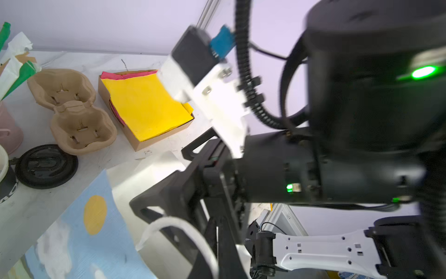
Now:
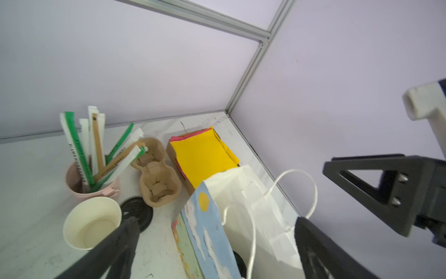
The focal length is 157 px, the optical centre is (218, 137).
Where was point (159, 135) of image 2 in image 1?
[88, 71]
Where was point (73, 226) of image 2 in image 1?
out of view
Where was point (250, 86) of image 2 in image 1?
[212, 26]
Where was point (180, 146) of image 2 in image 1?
[117, 87]
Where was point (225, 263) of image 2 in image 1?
hidden
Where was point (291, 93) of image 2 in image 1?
[254, 37]
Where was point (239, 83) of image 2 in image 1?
[199, 20]
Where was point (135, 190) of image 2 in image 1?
[49, 135]
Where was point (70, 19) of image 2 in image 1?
out of view
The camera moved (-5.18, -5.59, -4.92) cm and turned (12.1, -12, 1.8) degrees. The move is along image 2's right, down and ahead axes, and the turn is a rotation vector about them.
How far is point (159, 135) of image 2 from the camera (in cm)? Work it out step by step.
Same point in image 1: (88, 71)
Lens distortion: small, but non-square pixels can throw off triangulation
Estimated depth ≈ 61.0 cm
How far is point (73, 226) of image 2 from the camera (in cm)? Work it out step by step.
Same point in image 1: out of view, so can't triangulate
Estimated depth ≈ 29.3 cm
